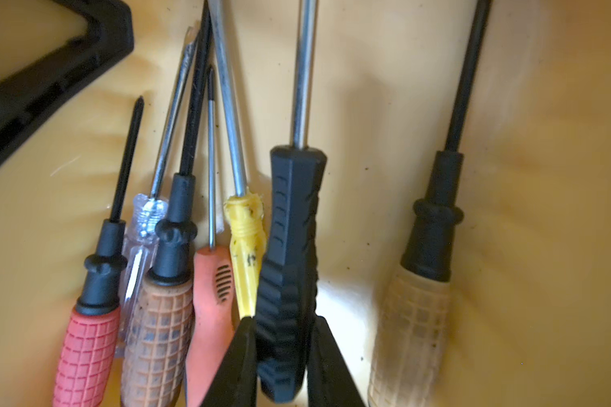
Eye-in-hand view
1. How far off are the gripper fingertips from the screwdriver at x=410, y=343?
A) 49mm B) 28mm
A) 49mm
